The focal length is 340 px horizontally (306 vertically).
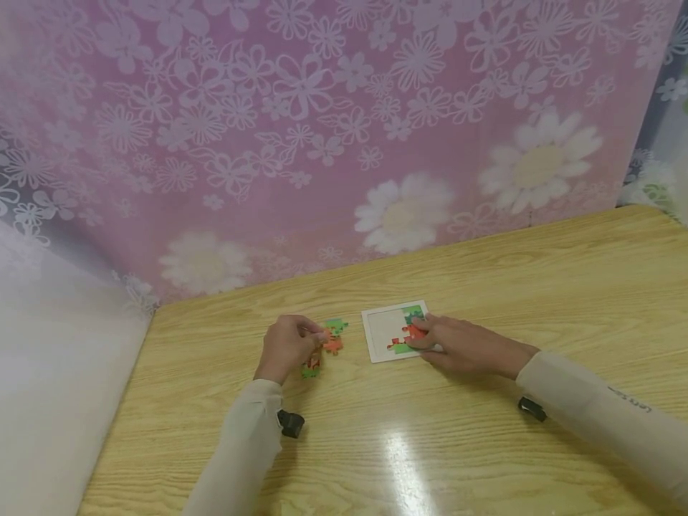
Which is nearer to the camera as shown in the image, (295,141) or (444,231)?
(295,141)

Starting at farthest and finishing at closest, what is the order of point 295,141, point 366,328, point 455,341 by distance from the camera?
point 366,328 → point 295,141 → point 455,341

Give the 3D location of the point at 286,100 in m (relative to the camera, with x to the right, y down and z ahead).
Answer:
(-0.076, -0.231, 0.450)

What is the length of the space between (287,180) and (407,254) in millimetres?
294

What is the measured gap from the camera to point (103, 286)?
1.915 ft

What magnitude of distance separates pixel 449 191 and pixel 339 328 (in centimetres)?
32.0

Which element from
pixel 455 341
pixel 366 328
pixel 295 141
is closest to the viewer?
pixel 455 341

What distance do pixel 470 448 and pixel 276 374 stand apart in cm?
25.5

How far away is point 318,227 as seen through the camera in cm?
62.5

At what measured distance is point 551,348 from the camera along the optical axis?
1.642 ft

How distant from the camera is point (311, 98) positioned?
45.1 cm

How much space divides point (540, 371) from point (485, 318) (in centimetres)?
18.8

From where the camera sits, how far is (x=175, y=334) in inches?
26.18

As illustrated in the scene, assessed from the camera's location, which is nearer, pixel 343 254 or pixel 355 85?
pixel 355 85

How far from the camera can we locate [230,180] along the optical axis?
0.528 m

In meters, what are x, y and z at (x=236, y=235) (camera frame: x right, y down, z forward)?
(-0.197, -0.045, 0.619)

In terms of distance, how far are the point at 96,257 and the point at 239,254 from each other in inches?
9.83

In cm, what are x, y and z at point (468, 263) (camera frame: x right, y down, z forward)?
(22.4, 1.2, 64.4)

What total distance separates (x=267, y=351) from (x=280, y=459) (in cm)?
15.9

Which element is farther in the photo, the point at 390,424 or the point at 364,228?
the point at 364,228

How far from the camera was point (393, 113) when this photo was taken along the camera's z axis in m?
0.487

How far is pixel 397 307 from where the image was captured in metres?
0.602

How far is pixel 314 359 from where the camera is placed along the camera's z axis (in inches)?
21.87
